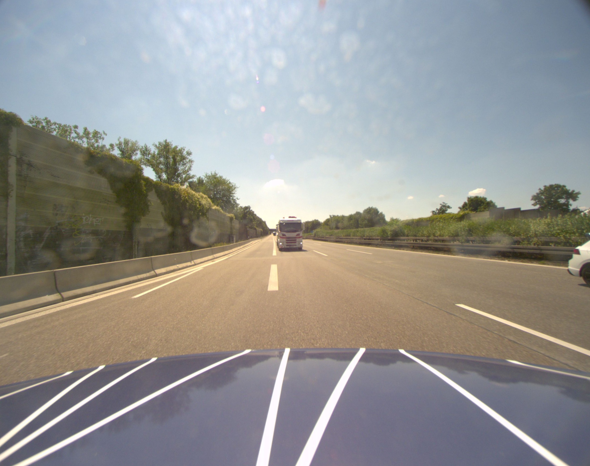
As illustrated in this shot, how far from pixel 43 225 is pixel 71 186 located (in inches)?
62.3

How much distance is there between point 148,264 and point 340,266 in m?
8.72

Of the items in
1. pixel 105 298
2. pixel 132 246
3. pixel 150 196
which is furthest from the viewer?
pixel 150 196

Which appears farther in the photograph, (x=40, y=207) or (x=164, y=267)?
(x=164, y=267)

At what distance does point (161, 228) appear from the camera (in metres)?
12.5

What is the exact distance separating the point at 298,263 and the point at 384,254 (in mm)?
7777

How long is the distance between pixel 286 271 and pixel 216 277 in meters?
3.12

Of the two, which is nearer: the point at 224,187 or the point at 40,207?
the point at 40,207

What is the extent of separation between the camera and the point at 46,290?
17.6 ft

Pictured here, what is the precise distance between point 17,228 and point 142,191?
14.8 ft

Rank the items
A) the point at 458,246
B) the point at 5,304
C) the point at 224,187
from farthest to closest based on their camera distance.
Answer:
1. the point at 224,187
2. the point at 458,246
3. the point at 5,304

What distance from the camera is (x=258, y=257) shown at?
17.6m

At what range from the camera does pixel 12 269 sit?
6.00m

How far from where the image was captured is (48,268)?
6798 mm

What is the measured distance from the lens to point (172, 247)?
529 inches

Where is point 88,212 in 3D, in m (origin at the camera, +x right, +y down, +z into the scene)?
(-7.76, -0.75, 8.05)

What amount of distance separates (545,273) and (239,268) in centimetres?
1143

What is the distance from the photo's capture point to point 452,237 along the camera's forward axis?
15.3m

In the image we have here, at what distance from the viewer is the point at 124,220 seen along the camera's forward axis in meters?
9.48

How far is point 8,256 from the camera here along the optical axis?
234 inches

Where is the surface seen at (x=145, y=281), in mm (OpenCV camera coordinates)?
(-5885, 1910, 8475)

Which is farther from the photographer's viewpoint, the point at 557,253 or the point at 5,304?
the point at 557,253

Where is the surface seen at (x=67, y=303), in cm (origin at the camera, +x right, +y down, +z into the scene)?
(-609, 187, 566)
